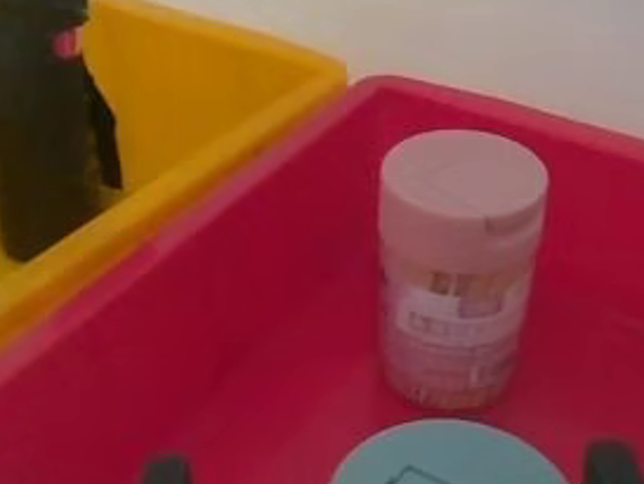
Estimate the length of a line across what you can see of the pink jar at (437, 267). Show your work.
True size ≈ 4.6 cm
Edge pixels: (381, 264), (534, 274)
Size in pixels = sqrt((534 - 381)^2 + (274 - 264)^2) = 153 px
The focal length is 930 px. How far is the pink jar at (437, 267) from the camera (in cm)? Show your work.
Depth = focal length * true size / size in pixels = 930 * 4.6 / 153 = 28.0 cm
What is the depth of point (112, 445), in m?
0.27
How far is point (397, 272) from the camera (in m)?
0.28
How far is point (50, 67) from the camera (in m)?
0.32
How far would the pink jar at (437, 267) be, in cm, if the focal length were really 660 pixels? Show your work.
Depth = focal length * true size / size in pixels = 660 * 4.6 / 153 = 19.8 cm
